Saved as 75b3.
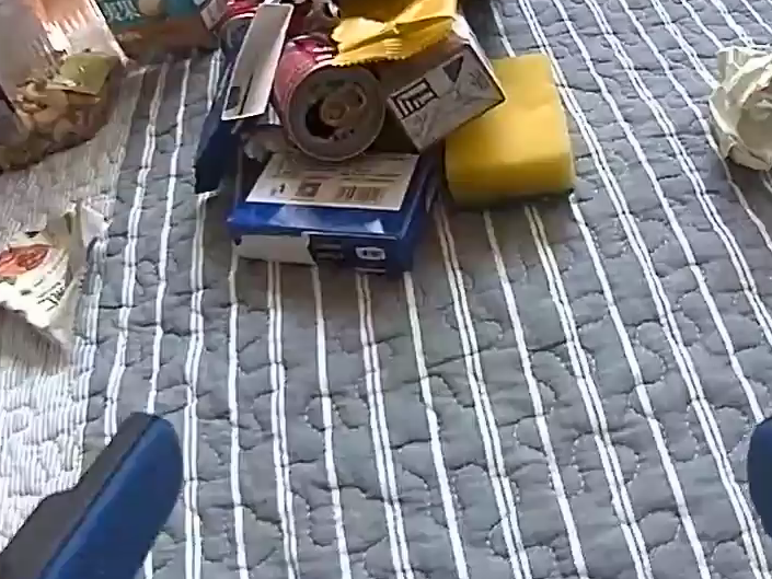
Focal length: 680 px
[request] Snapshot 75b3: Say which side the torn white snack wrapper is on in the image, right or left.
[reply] right
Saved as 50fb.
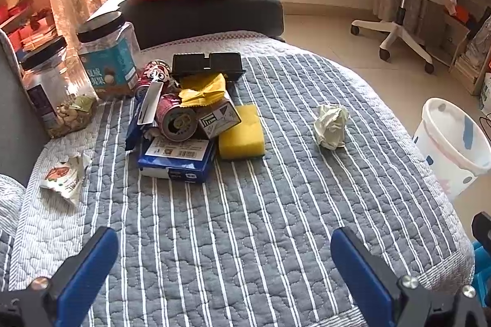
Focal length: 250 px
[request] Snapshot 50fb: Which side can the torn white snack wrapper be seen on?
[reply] left
